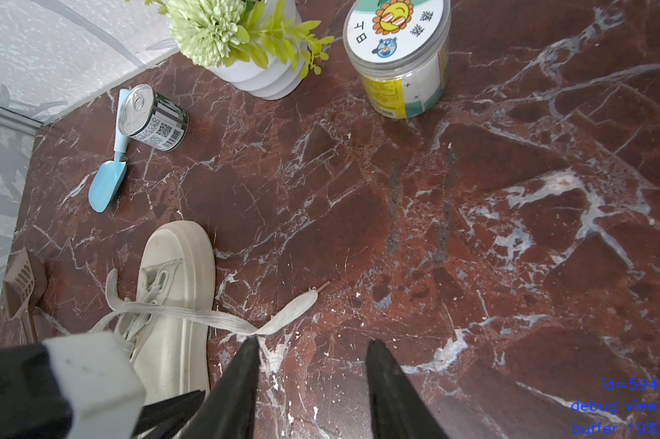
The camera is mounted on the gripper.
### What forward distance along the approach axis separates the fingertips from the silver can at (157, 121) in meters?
0.34 m

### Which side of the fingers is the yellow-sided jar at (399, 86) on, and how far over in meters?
0.08 m right

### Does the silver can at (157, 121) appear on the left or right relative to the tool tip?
Left

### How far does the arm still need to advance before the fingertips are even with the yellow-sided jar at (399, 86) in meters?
0.19 m

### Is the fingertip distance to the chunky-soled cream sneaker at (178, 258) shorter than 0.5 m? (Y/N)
Y

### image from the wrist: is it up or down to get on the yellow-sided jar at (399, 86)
Up

